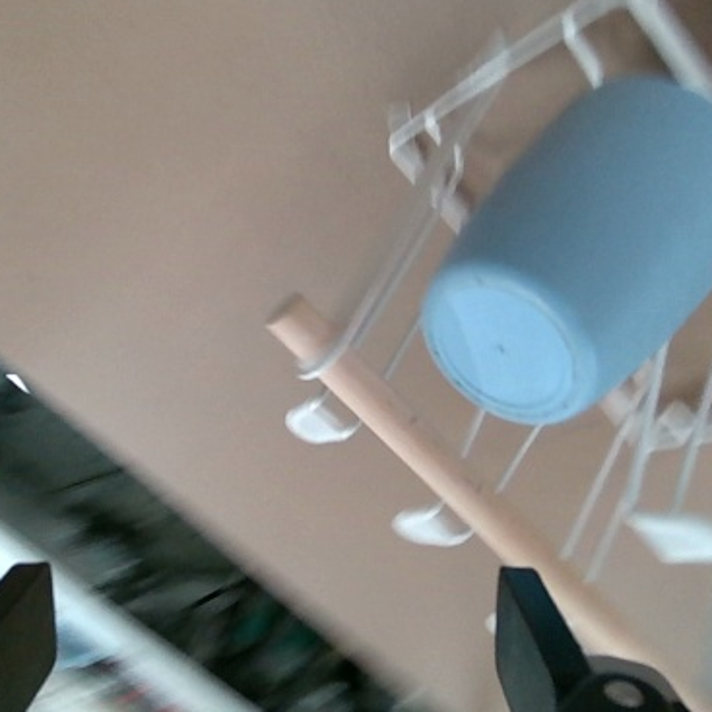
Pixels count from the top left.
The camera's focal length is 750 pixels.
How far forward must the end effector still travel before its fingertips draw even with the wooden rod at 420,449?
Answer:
6.2 cm ahead.
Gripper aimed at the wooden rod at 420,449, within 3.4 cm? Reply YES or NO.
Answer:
NO
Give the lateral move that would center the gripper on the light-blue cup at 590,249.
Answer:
7.5 cm right, more or less.
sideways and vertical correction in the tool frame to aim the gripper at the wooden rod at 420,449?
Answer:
The gripper should go 3.9 cm right and 2.0 cm up.
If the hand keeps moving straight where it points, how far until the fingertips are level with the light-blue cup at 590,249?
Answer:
Approx. 2.4 cm.
